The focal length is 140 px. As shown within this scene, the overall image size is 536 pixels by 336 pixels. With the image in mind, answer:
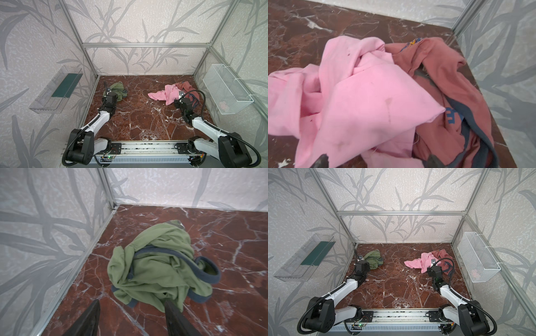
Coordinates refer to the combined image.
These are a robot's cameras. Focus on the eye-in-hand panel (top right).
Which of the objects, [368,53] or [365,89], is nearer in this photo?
[365,89]

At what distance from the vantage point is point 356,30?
358mm

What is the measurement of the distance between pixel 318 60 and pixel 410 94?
219mm

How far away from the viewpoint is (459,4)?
500 mm

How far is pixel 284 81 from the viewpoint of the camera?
0.636ft

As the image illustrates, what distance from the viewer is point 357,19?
1.261 feet

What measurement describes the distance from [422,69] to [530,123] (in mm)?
262

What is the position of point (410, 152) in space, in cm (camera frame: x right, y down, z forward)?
(1.1, 9.7, 21.9)

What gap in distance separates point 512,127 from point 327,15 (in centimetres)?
53.7

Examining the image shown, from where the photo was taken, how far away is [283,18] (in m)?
0.293

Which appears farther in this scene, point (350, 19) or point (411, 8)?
point (411, 8)

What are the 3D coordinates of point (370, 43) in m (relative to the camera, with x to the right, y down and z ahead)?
(-0.052, -0.061, 0.217)

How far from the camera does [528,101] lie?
363 millimetres

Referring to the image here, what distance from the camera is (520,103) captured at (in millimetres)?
376

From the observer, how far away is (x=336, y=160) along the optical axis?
15.3 centimetres

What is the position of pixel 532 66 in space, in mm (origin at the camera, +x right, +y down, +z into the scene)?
(277, -37, 361)

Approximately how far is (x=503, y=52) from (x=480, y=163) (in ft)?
0.942

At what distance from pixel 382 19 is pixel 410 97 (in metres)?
0.326

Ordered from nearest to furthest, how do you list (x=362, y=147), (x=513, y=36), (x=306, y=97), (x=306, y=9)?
1. (x=362, y=147)
2. (x=306, y=97)
3. (x=306, y=9)
4. (x=513, y=36)

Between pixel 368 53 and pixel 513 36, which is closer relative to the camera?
pixel 368 53

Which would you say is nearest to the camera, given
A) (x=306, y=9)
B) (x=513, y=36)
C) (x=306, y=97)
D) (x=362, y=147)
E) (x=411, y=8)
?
(x=362, y=147)

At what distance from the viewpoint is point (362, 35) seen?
357 millimetres

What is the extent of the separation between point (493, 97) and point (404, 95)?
13.79 inches
